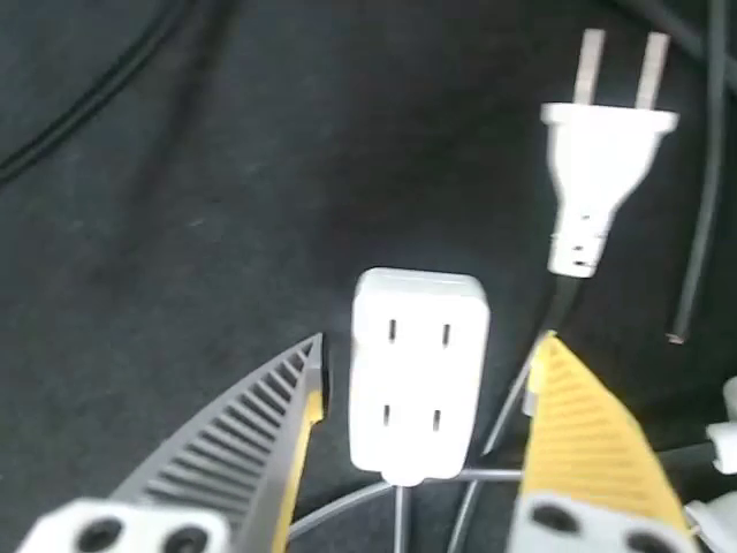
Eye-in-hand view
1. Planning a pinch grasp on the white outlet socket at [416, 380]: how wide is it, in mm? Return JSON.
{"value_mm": 30}
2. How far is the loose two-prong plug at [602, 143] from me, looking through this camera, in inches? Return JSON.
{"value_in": 4.4}
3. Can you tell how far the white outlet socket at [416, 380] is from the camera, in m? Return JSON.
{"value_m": 0.121}
